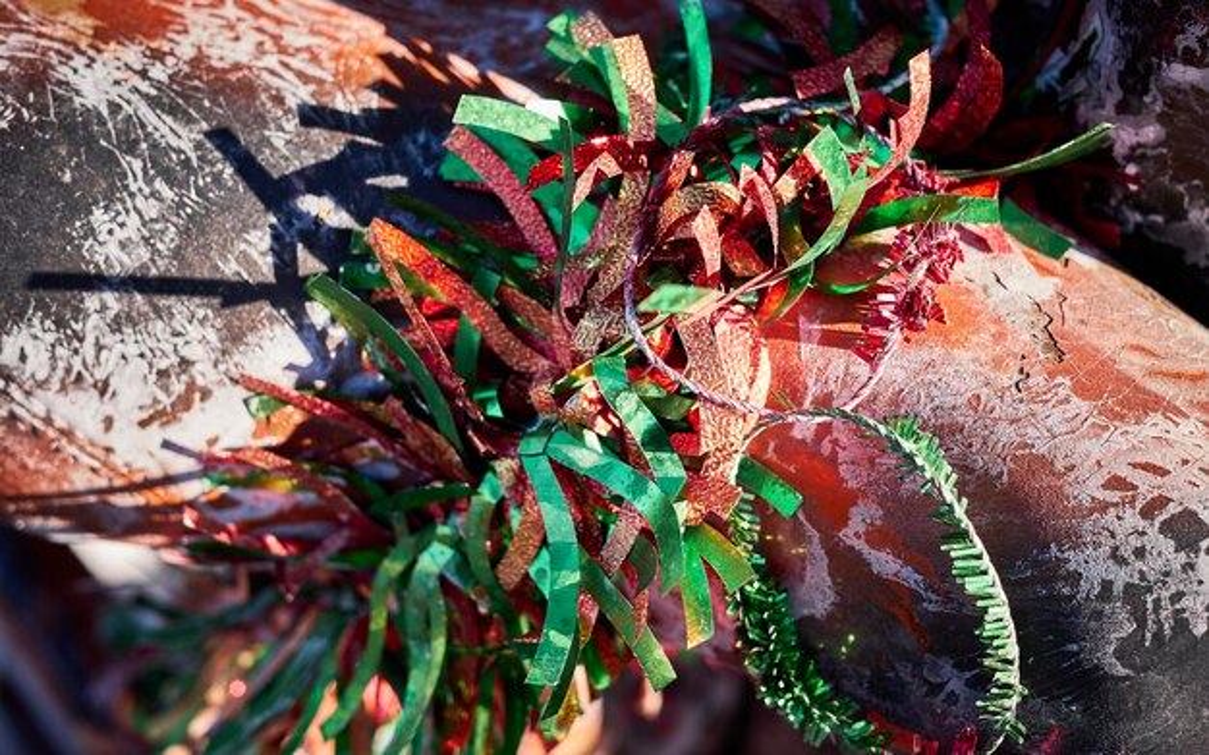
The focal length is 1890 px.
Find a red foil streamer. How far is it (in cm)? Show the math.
Pixel: (454, 294)
Edge pixels: (373, 223), (545, 369)
Size in the image = sqrt((545 - 373)^2 + (369 - 223)^2) = 226 px
Physical size ≈ 4.9 cm
Distance from the camera = focal length * physical size / size in the image = 1890 * 4.9 / 226 = 41.0 cm
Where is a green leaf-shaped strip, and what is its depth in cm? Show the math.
Pixel: (559, 564)
Edge pixels: (545, 431), (557, 682)
Size in the image = sqrt((557 - 545)^2 + (682 - 431)^2) = 251 px
Physical size ≈ 5.2 cm
Distance from the camera = focal length * physical size / size in the image = 1890 * 5.2 / 251 = 39.2 cm
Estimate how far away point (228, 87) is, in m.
0.420
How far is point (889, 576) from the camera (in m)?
0.389
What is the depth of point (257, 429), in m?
0.433
